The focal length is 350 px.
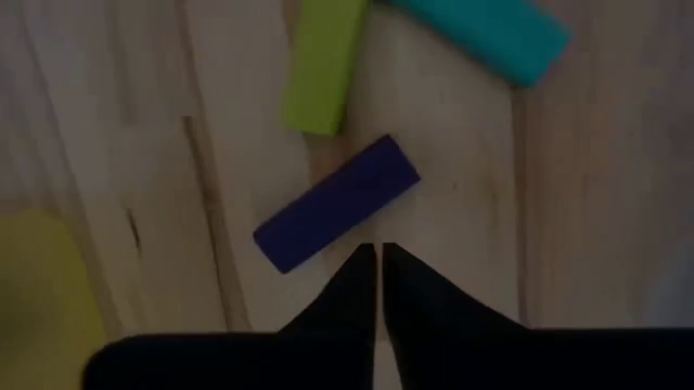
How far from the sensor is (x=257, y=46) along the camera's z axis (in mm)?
151

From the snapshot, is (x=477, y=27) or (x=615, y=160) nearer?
(x=477, y=27)

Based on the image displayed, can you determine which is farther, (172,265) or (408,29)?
(172,265)

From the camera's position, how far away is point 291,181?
16.3 cm

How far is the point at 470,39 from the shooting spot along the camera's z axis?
13.5 cm

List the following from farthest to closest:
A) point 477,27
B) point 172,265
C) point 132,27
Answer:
point 172,265 > point 132,27 > point 477,27

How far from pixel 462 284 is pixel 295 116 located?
0.110m

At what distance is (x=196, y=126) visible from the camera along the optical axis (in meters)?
0.160

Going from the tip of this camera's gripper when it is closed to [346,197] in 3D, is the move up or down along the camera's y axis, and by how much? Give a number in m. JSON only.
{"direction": "up", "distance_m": 0.019}

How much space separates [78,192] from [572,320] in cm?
24.8

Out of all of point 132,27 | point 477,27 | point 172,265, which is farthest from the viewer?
point 172,265

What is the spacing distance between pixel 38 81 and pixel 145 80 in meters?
0.051

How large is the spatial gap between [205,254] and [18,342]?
102 millimetres

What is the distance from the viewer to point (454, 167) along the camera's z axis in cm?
15.8

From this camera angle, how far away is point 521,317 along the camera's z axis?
171 mm

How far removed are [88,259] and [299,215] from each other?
0.115 m

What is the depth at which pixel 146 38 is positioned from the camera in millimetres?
153

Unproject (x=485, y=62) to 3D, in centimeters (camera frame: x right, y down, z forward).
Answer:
(5.5, -5.5, 14.2)

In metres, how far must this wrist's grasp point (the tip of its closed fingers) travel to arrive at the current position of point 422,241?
0.061

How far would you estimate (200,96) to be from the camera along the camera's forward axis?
157 mm

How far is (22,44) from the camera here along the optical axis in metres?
0.156

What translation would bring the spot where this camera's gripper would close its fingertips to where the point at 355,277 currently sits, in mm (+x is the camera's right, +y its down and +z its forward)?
(-9, -1, -30)

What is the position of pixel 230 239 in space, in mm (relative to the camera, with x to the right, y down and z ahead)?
(-58, 20, 170)

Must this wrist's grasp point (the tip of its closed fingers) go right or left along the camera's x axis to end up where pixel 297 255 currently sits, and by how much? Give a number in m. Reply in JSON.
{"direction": "left", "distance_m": 0.033}

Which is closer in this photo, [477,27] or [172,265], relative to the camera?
[477,27]

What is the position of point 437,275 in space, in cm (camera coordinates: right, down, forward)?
(2.1, 1.8, 8.2)

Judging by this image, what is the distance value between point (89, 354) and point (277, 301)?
9.8 cm
